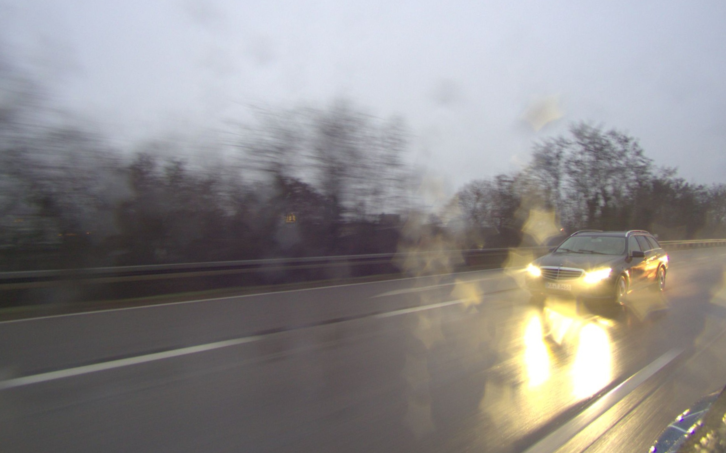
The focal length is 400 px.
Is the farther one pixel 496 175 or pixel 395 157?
pixel 496 175

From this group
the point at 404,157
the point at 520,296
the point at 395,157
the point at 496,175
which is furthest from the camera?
the point at 496,175

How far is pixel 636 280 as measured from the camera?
8.27 meters

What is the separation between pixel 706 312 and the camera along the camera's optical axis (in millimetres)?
7399

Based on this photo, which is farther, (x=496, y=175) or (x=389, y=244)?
(x=496, y=175)

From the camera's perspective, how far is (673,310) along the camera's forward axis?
7.65m

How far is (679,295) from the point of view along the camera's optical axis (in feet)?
30.1

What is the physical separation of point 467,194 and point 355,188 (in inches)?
1854

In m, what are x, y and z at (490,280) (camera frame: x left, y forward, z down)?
(-3.65, 11.65, 1.48)

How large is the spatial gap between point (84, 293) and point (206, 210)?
14.3 ft

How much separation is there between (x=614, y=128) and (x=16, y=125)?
36.6 meters

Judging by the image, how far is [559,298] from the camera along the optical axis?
8.49 m

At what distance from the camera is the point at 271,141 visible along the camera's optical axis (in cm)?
1363

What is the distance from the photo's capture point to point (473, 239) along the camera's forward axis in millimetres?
21793

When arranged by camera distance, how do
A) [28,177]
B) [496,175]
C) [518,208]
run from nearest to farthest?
[28,177], [518,208], [496,175]

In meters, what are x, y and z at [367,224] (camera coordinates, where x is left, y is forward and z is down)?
(-0.18, 16.35, -0.09)

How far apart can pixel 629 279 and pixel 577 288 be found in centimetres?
107

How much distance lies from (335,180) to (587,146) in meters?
23.5

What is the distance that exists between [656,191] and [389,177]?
99.7ft

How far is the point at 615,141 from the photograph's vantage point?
3201 centimetres

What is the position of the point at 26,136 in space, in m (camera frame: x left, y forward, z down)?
(9.40, 11.16, -2.42)

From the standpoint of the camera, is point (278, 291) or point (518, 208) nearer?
point (278, 291)

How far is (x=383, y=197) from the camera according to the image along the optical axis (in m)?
17.0
